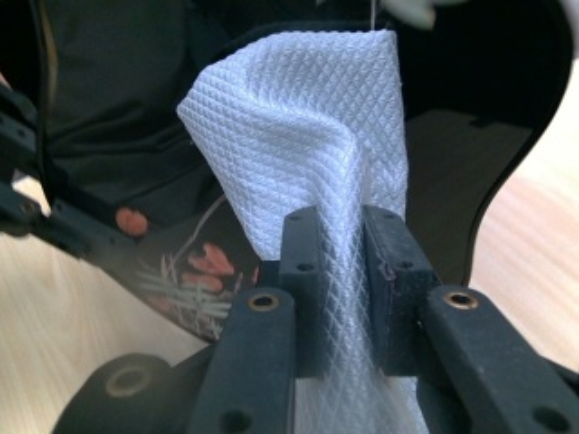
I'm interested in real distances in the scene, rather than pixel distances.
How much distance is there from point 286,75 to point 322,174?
2.8cm

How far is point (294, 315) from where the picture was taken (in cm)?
6.8

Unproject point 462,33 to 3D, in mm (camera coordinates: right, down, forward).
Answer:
(49, -52, 109)

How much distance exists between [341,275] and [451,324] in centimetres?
3.3

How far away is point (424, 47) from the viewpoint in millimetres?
99

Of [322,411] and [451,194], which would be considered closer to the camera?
[322,411]

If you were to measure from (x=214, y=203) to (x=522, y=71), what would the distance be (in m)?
0.119

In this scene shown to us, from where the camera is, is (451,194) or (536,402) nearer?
(536,402)

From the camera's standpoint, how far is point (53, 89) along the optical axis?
5.59 inches

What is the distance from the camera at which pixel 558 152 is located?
0.325 metres

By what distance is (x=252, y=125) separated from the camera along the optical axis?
4.32 inches

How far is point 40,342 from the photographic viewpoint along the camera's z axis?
0.899 ft

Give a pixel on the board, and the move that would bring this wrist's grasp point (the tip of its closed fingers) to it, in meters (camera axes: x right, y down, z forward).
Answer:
[485,118], offset (0.050, -0.040, 0.013)

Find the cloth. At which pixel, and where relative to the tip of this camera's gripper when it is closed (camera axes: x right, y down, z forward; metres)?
[312,136], offset (-0.007, -0.031, -0.004)

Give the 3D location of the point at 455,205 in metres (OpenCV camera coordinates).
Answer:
(0.065, -0.005, 0.152)

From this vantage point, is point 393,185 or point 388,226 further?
point 393,185

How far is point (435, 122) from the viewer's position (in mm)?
116

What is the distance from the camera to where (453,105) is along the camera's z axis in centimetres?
12.4

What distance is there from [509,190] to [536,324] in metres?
0.111
